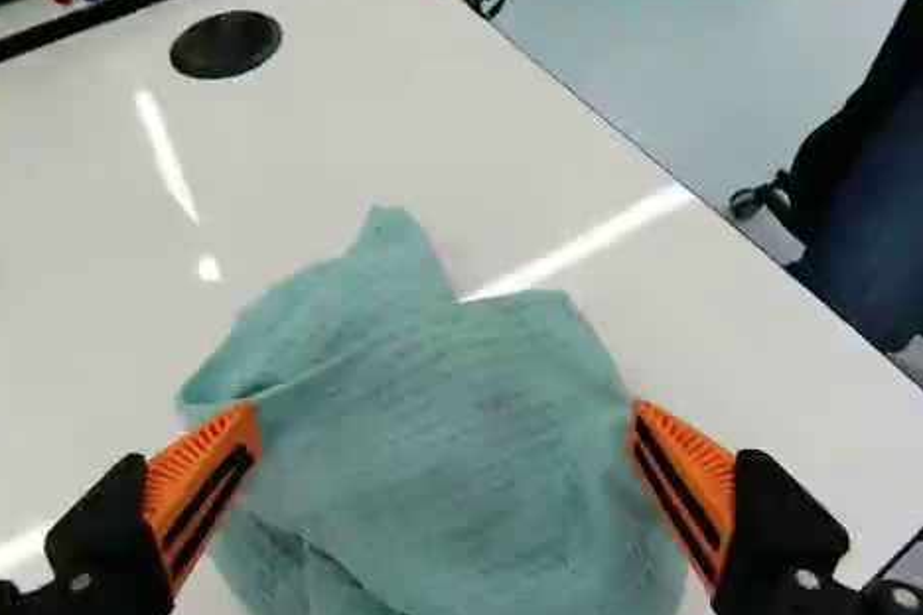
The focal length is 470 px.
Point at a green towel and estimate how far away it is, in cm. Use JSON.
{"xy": [448, 554], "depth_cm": 16.5}
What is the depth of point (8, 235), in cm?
29.2
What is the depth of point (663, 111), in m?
1.42
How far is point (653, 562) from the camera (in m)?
0.16
